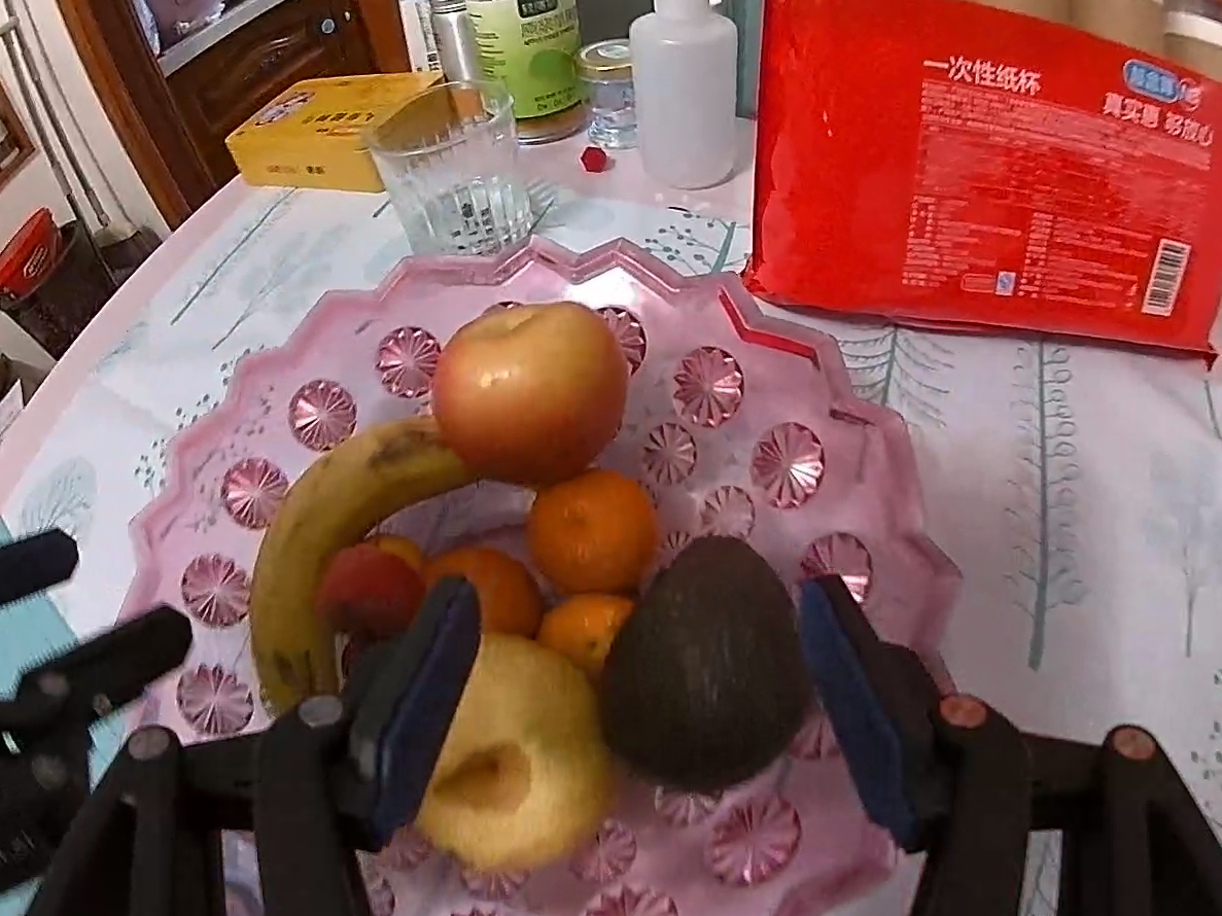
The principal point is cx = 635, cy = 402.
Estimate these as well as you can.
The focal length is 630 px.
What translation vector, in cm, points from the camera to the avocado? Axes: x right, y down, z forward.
[1.5, 6.6, 14.1]
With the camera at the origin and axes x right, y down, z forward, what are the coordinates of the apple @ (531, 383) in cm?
[-3.3, -1.1, 18.9]
